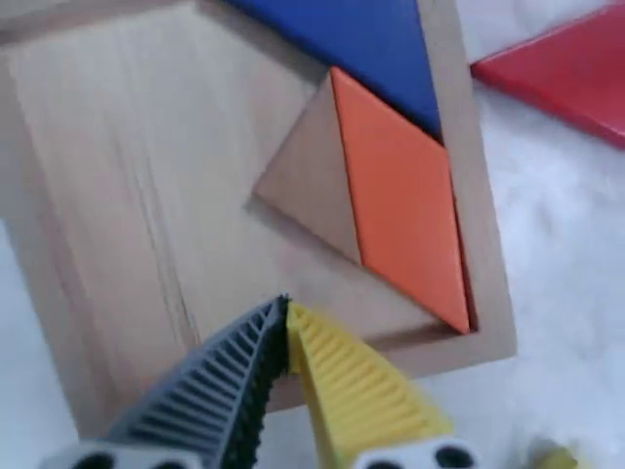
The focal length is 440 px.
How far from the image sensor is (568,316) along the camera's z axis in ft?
0.423

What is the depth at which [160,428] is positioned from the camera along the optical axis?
8.0 cm

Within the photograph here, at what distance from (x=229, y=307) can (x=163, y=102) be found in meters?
0.058

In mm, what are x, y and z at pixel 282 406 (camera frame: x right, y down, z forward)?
(-8, 49, 126)

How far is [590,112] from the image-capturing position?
0.113 metres

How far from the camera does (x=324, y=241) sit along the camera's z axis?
12.1cm

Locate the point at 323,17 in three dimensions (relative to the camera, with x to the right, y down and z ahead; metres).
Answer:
(0.003, -0.053, 0.107)

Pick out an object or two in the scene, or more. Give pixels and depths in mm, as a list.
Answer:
- wooden tray (117, 195): 119 mm

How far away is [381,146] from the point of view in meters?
0.112

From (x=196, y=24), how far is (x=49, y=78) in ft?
0.133

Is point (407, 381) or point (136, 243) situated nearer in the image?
point (407, 381)

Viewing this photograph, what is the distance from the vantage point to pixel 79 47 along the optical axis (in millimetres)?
113

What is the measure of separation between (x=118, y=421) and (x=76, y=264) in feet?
0.186

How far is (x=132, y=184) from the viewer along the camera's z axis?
119mm

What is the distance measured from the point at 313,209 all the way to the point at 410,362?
5.0 centimetres

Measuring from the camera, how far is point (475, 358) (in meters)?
0.122

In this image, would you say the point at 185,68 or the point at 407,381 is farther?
the point at 185,68

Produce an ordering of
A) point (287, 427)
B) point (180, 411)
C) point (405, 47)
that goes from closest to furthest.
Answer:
point (180, 411) → point (405, 47) → point (287, 427)
